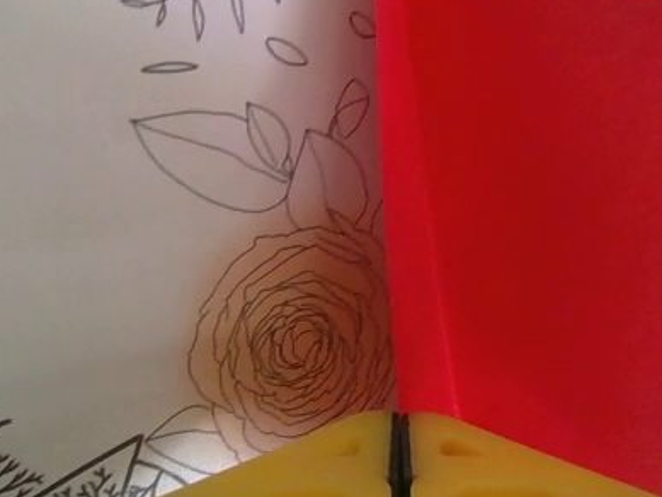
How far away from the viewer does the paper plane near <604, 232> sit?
Approx. 4.7 inches.
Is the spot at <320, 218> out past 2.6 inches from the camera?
Yes.
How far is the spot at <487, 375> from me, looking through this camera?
Approx. 5.0 inches.
